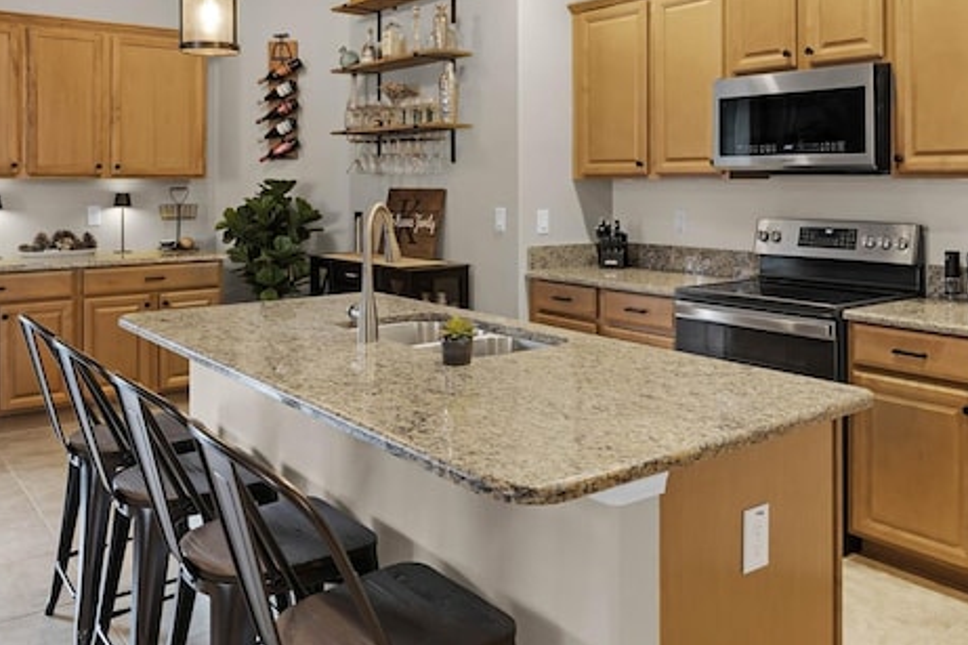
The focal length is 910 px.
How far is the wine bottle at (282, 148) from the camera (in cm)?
614.5
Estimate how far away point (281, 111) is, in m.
6.160
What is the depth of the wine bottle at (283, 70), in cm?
614.8
